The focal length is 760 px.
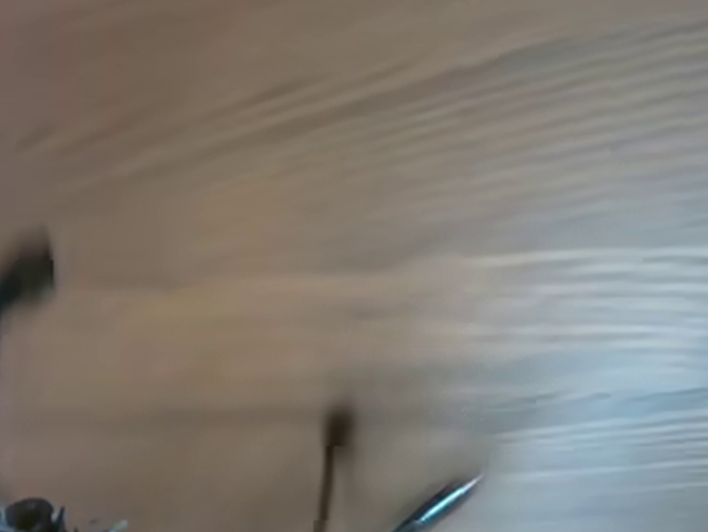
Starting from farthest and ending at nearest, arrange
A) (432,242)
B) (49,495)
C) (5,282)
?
(5,282) > (49,495) > (432,242)

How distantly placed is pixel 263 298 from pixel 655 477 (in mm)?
234

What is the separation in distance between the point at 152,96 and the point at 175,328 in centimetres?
15.8

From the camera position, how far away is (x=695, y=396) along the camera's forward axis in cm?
33.5

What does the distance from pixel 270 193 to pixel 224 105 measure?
7.2 centimetres

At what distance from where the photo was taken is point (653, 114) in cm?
37.1

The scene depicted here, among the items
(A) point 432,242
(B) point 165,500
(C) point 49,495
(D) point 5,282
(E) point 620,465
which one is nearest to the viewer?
(E) point 620,465

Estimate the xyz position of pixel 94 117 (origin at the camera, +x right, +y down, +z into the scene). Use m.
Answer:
(-0.171, -0.100, 0.531)

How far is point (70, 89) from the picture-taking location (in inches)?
21.49

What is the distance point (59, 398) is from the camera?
49.1cm

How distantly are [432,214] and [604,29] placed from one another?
137 mm

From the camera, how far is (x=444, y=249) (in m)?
0.404

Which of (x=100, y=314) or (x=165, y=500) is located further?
(x=100, y=314)

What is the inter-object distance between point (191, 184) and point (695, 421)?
12.72 inches

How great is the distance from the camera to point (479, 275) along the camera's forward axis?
0.393 metres

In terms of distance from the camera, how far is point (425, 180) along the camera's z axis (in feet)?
1.370

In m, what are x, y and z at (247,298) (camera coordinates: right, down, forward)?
(-0.060, 0.019, 0.449)

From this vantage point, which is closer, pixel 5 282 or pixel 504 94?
pixel 504 94

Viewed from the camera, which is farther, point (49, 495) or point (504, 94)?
point (49, 495)

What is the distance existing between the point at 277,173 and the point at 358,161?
5.3 centimetres

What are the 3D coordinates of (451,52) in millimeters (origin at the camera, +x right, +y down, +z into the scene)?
(57, -123, 429)

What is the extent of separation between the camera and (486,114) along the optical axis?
0.411 meters

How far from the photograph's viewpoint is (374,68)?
0.447 meters
